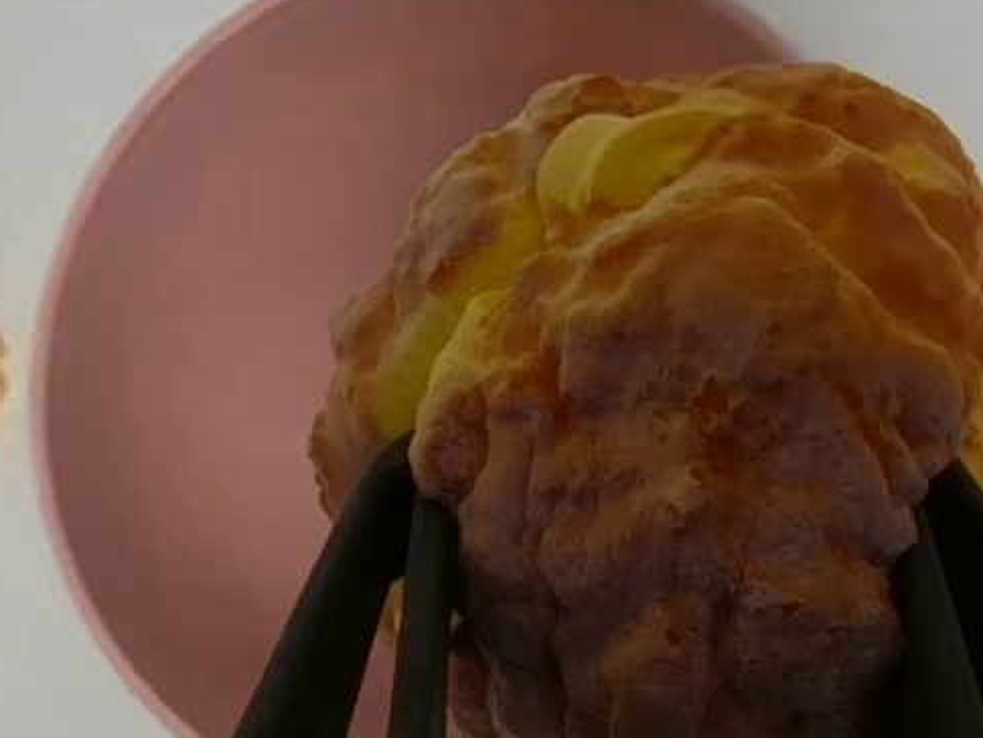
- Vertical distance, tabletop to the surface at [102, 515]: 3 in
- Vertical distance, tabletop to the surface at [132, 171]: 3 in
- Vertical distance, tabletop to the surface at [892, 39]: 0 in
